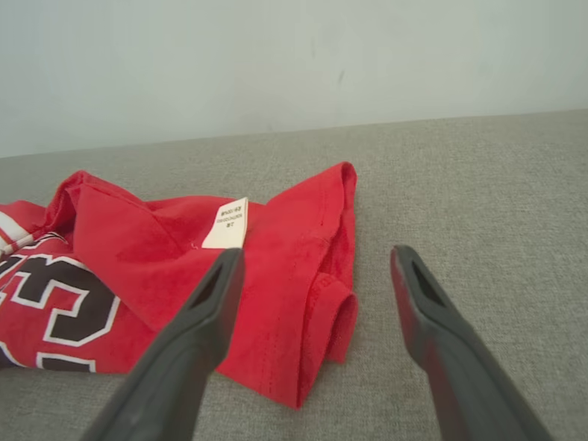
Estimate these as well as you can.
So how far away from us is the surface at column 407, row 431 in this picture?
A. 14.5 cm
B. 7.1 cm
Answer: A.
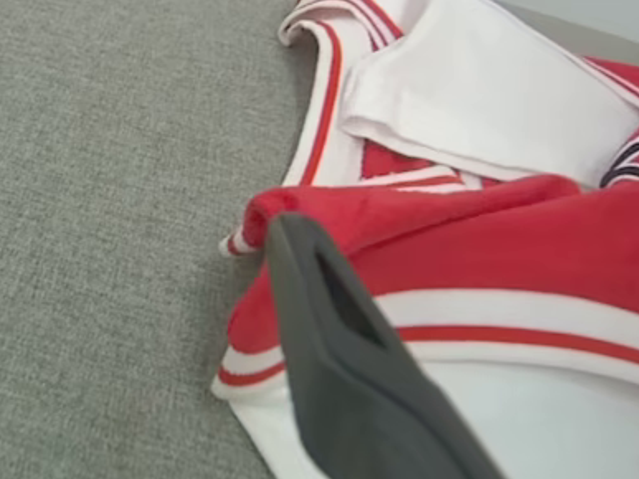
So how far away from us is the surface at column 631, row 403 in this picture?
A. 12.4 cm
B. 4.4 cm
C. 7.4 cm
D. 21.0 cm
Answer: D.
